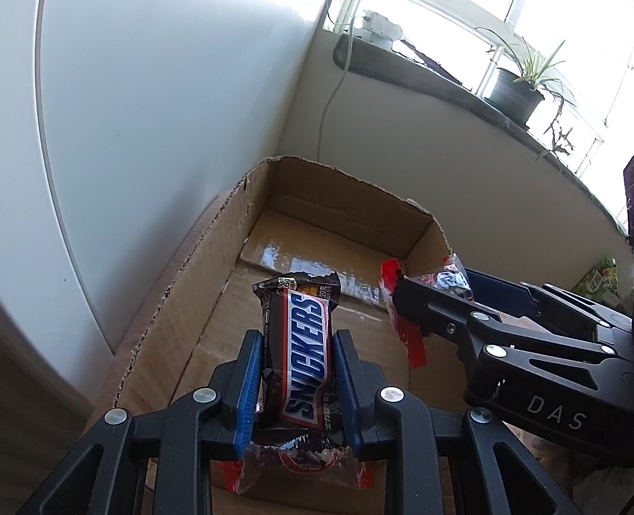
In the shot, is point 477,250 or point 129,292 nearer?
point 129,292

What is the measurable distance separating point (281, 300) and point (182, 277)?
0.175ft

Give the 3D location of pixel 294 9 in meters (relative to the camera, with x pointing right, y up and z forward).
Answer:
(-0.022, 0.305, 0.272)

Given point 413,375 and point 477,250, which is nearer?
point 413,375

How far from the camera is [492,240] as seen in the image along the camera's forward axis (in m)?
0.739

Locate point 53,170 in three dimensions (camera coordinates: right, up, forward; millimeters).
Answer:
(-84, 29, 65)

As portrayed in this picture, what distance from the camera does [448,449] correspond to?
64 mm

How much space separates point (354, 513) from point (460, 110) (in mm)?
695

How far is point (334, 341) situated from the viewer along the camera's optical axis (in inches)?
4.35

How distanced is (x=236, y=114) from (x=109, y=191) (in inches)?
7.41

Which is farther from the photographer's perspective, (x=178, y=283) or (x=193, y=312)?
(x=193, y=312)

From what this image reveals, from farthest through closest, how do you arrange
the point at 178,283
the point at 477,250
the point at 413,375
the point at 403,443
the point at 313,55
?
the point at 477,250 → the point at 313,55 → the point at 413,375 → the point at 178,283 → the point at 403,443

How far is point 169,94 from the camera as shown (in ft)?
0.411

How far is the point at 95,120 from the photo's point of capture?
3.07 inches

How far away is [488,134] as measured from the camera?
0.564m

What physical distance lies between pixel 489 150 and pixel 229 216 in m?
0.656

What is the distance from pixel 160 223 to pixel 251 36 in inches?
6.79

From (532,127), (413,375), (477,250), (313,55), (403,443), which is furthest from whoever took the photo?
(477,250)

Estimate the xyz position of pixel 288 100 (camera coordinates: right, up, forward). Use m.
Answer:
(-0.052, 0.311, 0.533)

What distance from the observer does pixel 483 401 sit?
0.241ft

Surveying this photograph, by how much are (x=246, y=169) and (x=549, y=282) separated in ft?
3.373

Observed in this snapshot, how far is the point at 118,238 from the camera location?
128 millimetres

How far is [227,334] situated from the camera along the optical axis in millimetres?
179
